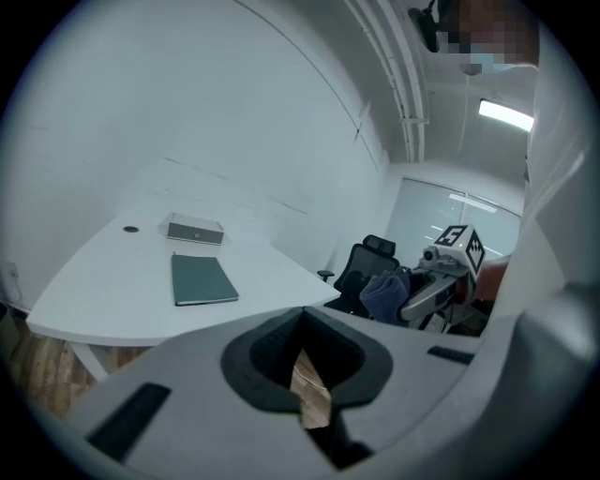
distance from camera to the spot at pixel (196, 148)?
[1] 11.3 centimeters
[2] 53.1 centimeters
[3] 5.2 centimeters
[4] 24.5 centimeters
[2]

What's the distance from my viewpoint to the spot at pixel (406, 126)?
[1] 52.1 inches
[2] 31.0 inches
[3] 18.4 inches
[1]

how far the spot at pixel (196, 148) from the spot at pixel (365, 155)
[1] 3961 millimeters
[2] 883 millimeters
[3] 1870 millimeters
[3]

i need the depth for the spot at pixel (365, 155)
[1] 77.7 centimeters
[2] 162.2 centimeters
[2]

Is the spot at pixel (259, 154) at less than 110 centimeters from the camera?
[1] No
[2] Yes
[2]

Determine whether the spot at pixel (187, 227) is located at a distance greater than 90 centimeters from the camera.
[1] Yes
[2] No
[2]

